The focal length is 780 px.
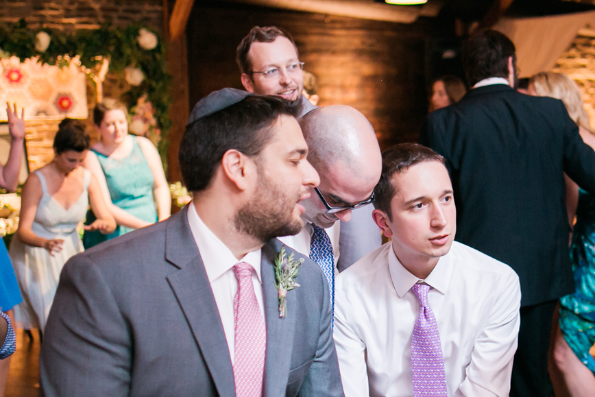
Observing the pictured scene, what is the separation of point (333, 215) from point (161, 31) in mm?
6126

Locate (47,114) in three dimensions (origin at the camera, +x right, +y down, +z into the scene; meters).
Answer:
(-2.22, -0.75, 7.47)

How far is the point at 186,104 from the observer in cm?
816

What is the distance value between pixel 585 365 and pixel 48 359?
2644 mm

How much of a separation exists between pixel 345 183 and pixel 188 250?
62 centimetres

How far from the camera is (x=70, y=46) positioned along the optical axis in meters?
7.15

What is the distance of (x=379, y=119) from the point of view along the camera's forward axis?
9.63 meters

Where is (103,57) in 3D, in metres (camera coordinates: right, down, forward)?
(-1.70, -1.26, 7.35)

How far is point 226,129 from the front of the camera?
1.56 m

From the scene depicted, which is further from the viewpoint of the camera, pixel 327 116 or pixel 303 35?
pixel 303 35

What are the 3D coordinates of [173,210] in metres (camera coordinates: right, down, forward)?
(-1.04, 0.11, 6.90)

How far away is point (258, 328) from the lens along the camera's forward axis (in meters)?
1.60

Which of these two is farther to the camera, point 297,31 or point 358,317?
point 297,31

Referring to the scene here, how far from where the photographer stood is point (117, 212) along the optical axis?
4962mm

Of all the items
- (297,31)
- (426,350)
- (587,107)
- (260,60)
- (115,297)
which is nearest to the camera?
(115,297)

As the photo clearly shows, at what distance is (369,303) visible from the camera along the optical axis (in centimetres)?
213

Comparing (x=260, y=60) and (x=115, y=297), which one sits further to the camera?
(x=260, y=60)

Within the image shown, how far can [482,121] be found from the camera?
119 inches

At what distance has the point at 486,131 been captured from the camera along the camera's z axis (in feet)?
9.88

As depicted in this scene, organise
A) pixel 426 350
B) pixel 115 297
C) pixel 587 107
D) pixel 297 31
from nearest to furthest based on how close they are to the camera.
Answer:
pixel 115 297 → pixel 426 350 → pixel 297 31 → pixel 587 107

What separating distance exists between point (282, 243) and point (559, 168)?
1699 millimetres

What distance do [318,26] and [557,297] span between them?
6508 millimetres

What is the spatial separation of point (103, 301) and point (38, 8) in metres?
6.59
